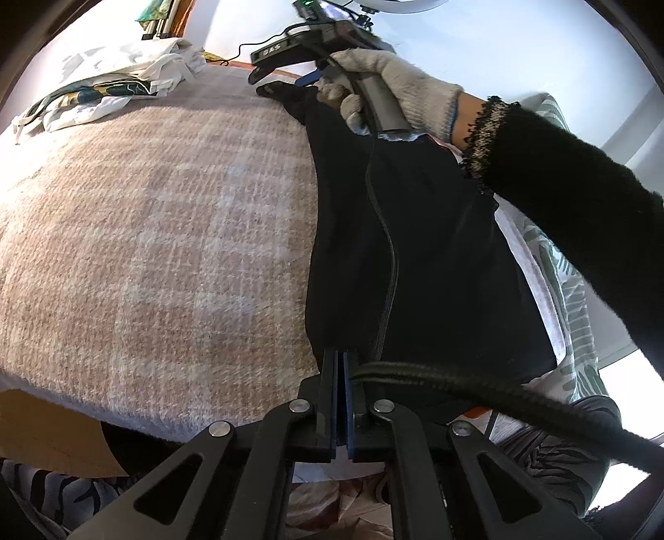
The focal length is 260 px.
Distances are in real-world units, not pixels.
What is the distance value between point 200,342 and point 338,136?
265 mm

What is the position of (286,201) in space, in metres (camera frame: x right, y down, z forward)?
(-0.040, -0.069, 0.194)

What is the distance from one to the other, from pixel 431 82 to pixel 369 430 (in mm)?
250

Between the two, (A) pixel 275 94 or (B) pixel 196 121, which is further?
(A) pixel 275 94

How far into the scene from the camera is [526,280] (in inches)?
13.36

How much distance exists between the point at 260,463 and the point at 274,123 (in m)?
0.316

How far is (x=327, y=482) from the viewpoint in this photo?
395mm

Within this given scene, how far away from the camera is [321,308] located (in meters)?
0.153

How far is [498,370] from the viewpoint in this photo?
8.50 inches

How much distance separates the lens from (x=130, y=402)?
8.7 centimetres

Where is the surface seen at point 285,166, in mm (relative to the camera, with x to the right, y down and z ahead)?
(-46, -112, 216)

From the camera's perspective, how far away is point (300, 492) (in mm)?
365

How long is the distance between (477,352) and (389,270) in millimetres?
120

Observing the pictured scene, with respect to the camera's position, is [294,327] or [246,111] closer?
[294,327]

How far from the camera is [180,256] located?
0.135 metres

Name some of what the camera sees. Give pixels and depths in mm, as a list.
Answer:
- black garment (415, 249): 228 mm
- checked blanket (165, 229): 138 mm

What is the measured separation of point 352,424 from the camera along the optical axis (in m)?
0.073

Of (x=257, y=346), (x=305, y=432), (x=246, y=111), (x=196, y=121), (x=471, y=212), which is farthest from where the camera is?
(x=471, y=212)
